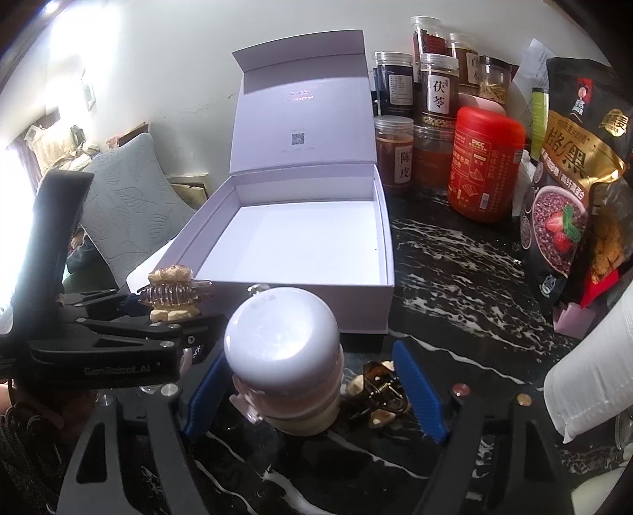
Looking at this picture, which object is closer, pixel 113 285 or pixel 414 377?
pixel 414 377

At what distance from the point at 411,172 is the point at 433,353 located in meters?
0.277

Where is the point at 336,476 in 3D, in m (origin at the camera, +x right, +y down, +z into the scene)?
(0.015, 0.135, 0.121)

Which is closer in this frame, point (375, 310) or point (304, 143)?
point (375, 310)

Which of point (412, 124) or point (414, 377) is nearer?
point (414, 377)

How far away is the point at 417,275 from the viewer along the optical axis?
234mm

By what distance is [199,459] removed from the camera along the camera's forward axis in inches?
5.19

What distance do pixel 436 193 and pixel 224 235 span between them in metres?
0.331

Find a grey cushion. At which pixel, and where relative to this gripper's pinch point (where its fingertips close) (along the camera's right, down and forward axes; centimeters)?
(127, 206), offset (-67.6, -28.1, 53.0)

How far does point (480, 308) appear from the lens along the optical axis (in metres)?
0.195

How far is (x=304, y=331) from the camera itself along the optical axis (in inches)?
3.60

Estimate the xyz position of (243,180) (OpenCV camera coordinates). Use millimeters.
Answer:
(-111, -147, 349)

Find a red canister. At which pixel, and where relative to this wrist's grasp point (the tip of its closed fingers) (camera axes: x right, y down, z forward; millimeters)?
[485,162], offset (208, -173, 91)

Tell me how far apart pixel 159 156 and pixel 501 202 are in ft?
4.228

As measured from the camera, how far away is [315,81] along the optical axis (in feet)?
0.988

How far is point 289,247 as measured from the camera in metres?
0.286

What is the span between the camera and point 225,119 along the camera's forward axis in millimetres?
609

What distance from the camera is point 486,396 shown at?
0.451 feet

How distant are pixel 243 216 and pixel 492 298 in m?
0.346
